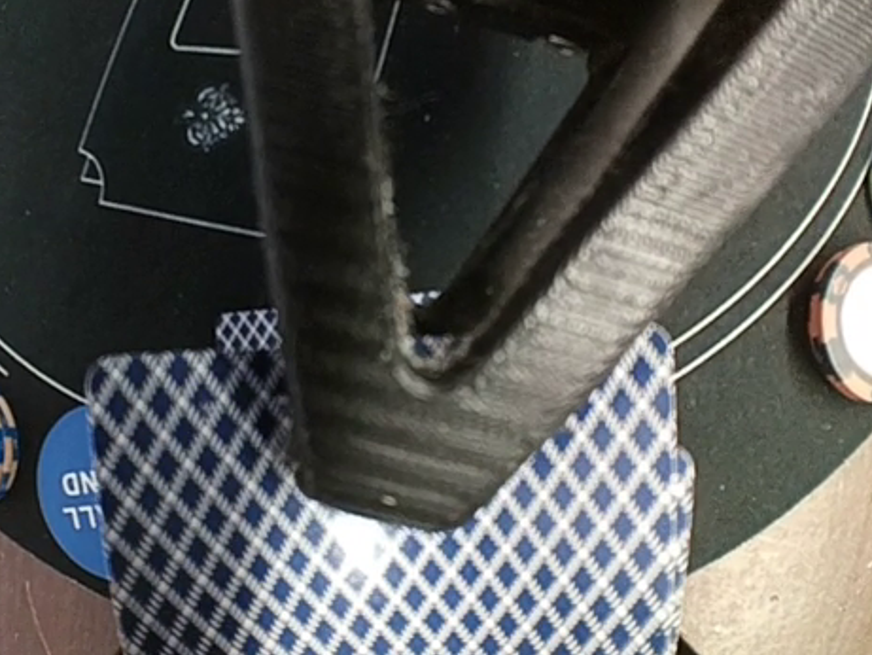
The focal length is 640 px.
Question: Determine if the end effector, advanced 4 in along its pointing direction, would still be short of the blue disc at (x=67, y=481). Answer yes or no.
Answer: no

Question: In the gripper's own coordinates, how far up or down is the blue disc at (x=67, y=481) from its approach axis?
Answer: 1.2 in down

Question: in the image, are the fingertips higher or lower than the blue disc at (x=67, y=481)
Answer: lower

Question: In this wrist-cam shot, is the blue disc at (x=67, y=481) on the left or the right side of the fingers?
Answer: left

